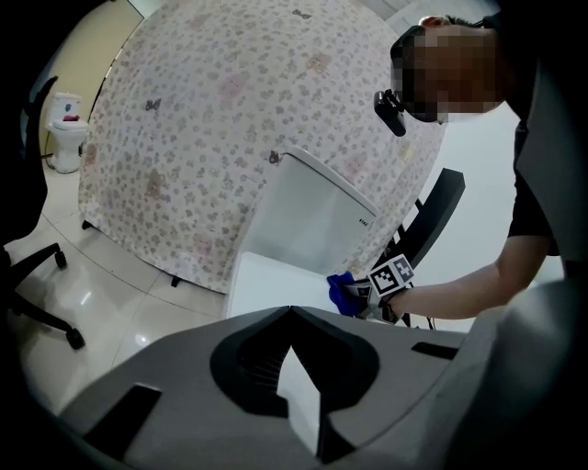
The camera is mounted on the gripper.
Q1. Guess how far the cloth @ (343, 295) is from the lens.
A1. ~15.0 inches.

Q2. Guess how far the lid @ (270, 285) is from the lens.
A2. ~11.7 inches.

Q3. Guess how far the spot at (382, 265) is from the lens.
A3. ~10.7 inches.

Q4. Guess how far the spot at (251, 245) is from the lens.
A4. ~14.5 inches.

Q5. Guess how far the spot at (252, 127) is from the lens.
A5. ~15.9 inches.

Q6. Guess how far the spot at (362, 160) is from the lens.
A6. ~21.7 inches.

